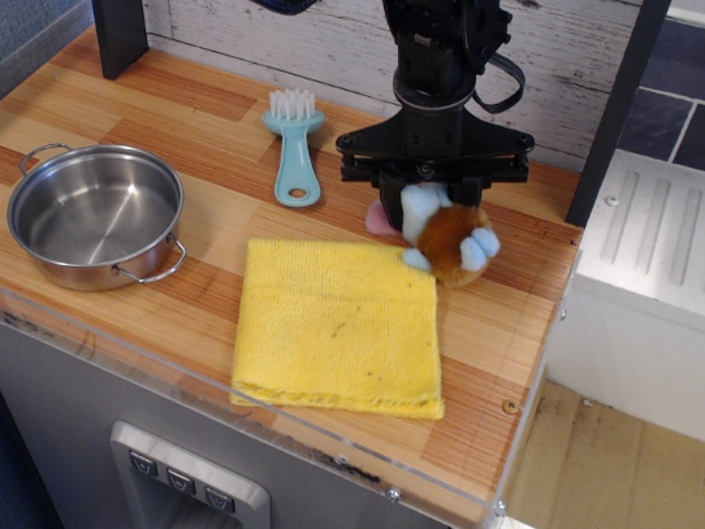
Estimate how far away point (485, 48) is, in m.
0.364
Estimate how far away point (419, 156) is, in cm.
41.6
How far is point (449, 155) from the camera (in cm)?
41.3
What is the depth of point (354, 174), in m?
0.443
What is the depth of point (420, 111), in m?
0.379
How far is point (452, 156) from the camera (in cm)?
41.3
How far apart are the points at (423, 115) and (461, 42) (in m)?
0.046
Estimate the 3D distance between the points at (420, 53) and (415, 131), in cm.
5.0
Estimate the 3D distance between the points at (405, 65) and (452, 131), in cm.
4.6
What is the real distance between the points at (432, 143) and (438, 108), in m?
0.035
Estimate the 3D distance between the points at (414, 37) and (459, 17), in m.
0.023
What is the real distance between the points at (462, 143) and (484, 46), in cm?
6.9
